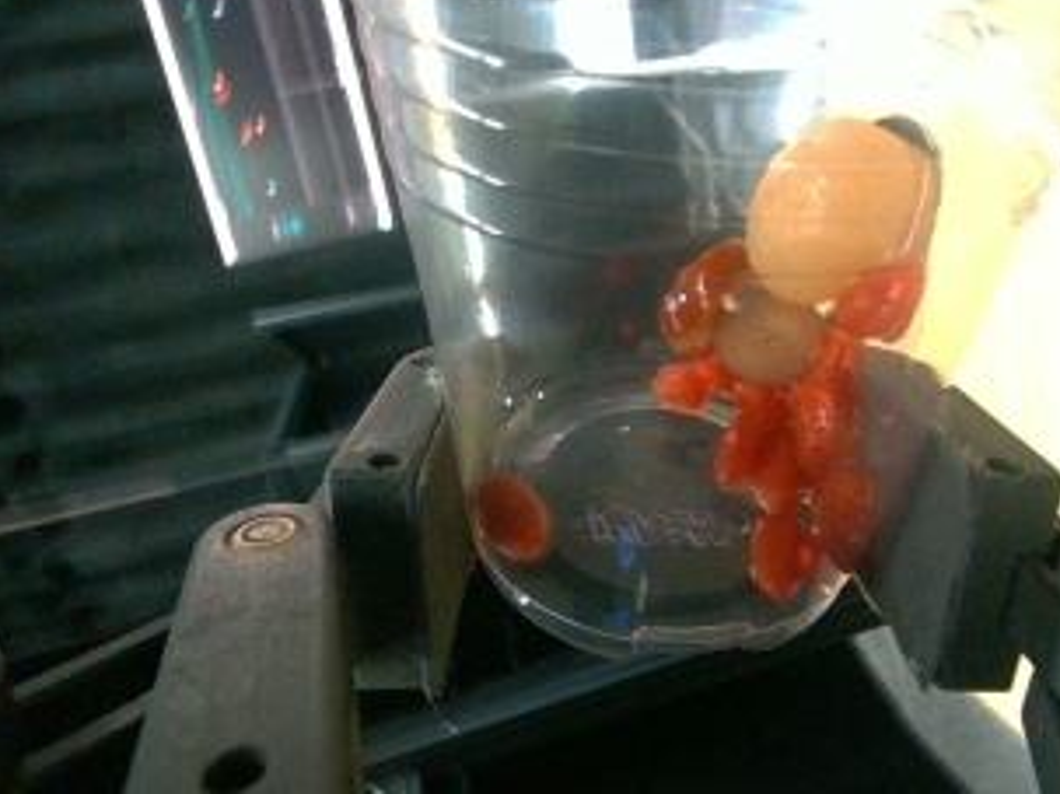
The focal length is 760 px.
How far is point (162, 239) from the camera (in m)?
1.74
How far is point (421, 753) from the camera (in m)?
1.20
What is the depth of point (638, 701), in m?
1.30
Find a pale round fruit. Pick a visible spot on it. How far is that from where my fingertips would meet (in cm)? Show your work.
Where the fingertips would meet: pixel (656, 418), depth ≈ 11.2 cm
Pale round fruit: pixel (841, 208), depth ≈ 6.2 cm
Forward = object depth − fingertip depth = 6.2 − 11.2 = -5.0 cm
Right of the fingertips ≈ 1.0 cm
Down from the fingertips ≈ -2.0 cm
Distance = √(forward² + right² + down²) = √((-5.0)² + 1.0² + (-2.0)²) = 5.5 cm
